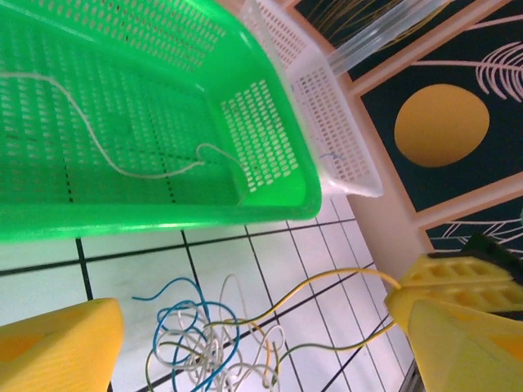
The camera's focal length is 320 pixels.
The straight-line distance between the gripper tips and the green basket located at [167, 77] is 37.0 cm.
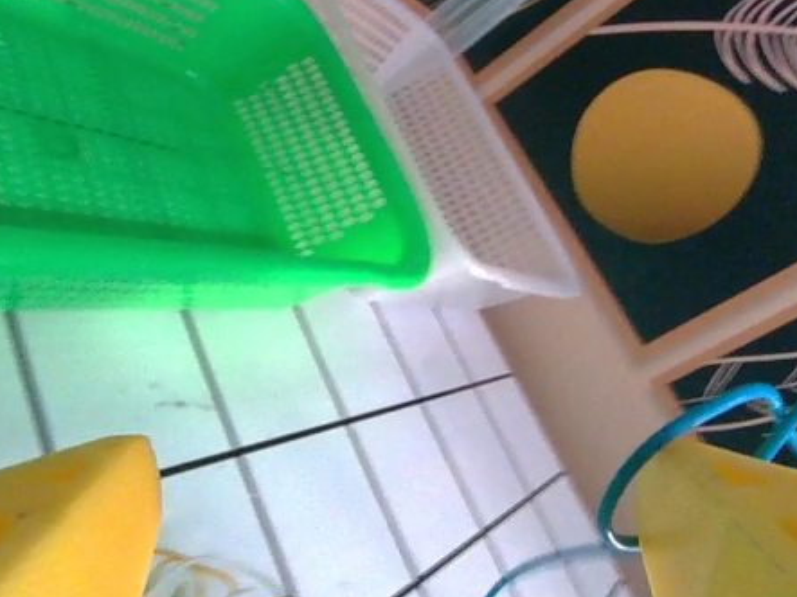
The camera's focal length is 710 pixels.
The straight-line distance between the gripper tips and the green basket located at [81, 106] is 36.9 cm.
